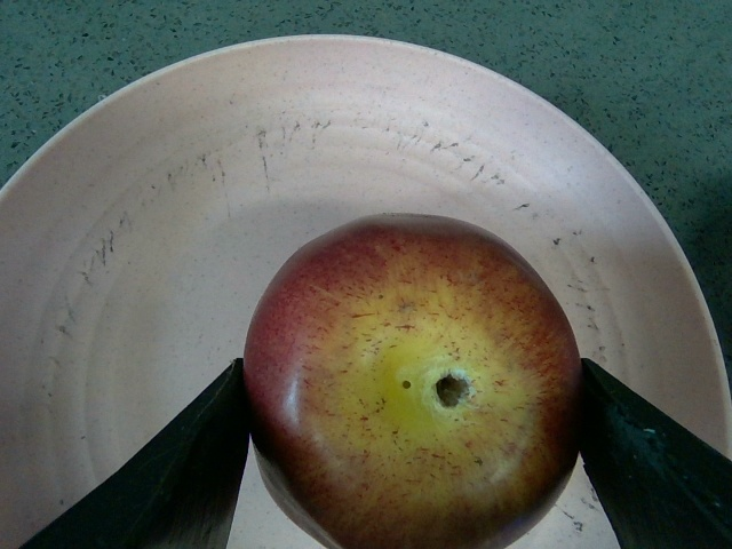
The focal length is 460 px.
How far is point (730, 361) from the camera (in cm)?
16.8
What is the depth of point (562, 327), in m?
0.089
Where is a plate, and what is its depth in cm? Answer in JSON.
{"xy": [151, 223], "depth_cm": 15.9}
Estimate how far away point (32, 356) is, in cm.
13.6
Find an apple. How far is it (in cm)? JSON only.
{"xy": [413, 366], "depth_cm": 8.1}
